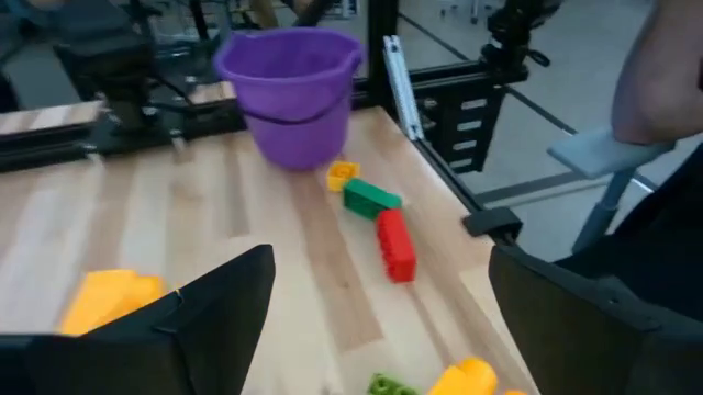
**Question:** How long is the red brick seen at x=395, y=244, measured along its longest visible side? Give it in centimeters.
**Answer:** 7

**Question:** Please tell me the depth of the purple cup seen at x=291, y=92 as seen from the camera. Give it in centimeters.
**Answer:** 35

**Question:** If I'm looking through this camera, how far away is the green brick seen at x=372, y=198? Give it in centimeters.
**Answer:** 36

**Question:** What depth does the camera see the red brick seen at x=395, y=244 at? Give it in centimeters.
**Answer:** 32

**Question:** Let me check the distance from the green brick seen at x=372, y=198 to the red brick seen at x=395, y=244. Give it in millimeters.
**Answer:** 66

